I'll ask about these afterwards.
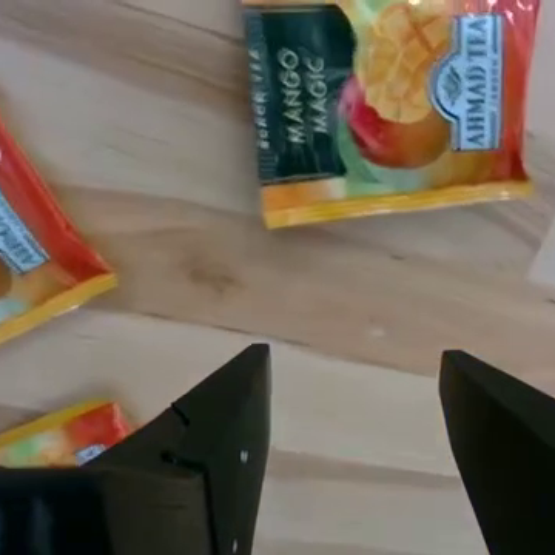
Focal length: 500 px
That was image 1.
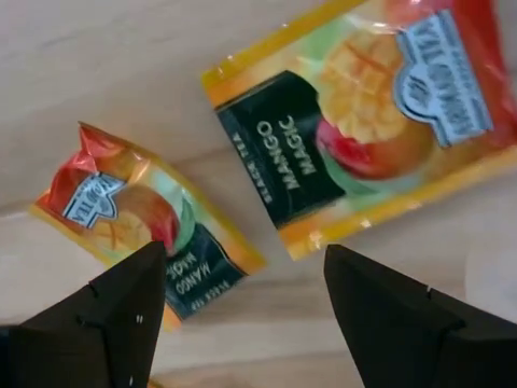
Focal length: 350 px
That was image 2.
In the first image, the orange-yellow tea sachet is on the right.
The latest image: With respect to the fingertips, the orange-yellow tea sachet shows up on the left side of the frame.
